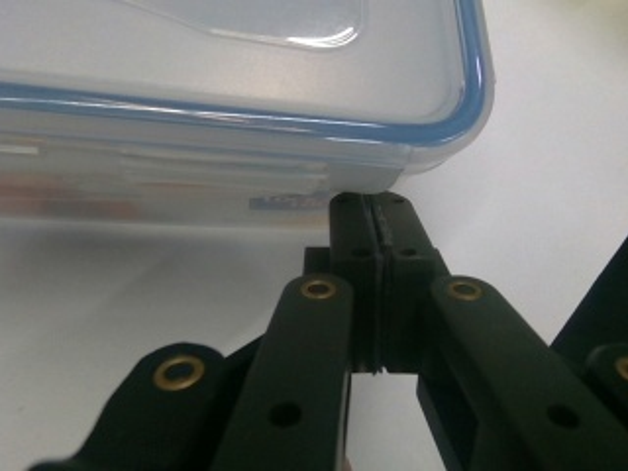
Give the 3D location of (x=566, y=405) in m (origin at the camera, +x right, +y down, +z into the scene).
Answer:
(0.032, 0.021, 0.052)

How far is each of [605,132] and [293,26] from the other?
14.2 cm

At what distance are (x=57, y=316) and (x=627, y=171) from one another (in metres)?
0.219

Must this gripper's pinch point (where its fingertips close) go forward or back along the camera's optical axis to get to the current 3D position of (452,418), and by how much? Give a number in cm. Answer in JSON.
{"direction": "back", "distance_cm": 3.7}

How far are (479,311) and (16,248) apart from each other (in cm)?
12.6

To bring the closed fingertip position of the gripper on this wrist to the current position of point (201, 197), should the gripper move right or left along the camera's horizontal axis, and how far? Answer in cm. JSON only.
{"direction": "left", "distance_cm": 4.4}

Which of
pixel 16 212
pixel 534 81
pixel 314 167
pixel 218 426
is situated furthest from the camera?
pixel 534 81

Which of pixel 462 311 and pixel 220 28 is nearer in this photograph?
pixel 462 311

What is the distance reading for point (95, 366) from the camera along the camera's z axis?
0.394 feet

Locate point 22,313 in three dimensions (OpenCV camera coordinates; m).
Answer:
(-0.080, 0.021, 0.121)

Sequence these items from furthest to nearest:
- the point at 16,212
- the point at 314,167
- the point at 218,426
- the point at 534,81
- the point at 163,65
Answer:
the point at 534,81
the point at 163,65
the point at 16,212
the point at 314,167
the point at 218,426

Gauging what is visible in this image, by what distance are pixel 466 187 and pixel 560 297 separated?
5.3cm

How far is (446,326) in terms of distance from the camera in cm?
7.0

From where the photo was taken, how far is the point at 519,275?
15.1 cm

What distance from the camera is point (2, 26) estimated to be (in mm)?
147

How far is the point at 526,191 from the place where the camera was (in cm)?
16.3

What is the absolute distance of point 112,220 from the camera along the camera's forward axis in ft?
0.440

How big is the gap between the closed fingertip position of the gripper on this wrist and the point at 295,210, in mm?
31

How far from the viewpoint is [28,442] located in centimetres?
11.2

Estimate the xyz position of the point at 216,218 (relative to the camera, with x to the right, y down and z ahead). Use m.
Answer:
(-0.031, -0.005, 0.139)

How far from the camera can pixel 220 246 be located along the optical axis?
136 millimetres

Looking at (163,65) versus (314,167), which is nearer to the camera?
(314,167)

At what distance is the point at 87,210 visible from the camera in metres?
0.132

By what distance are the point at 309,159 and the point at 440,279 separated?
41 millimetres

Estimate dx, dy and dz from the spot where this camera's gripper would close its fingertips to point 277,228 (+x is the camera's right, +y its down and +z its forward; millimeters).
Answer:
(-22, 2, 27)
